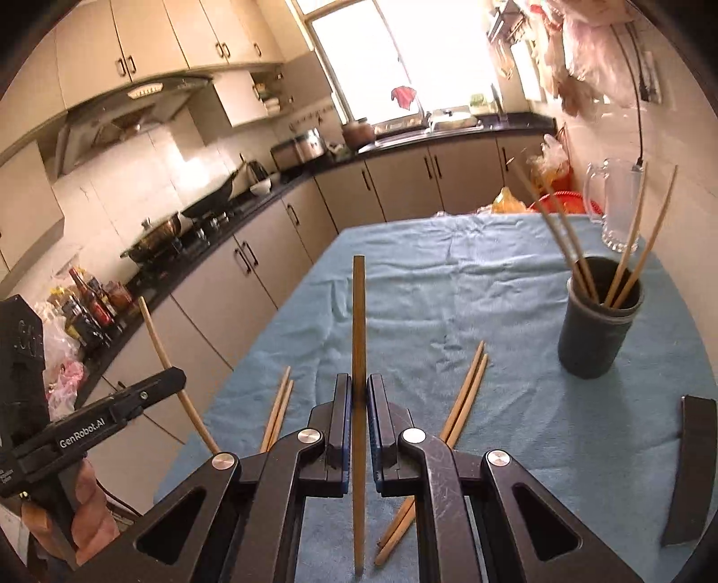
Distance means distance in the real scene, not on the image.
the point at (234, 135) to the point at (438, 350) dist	81.7 inches
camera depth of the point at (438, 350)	12.2 inches
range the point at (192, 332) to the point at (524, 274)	40.7 inches
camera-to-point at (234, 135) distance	62.1 inches
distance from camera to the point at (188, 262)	35.7 inches
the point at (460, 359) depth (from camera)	11.4 inches
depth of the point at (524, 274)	13.7 inches
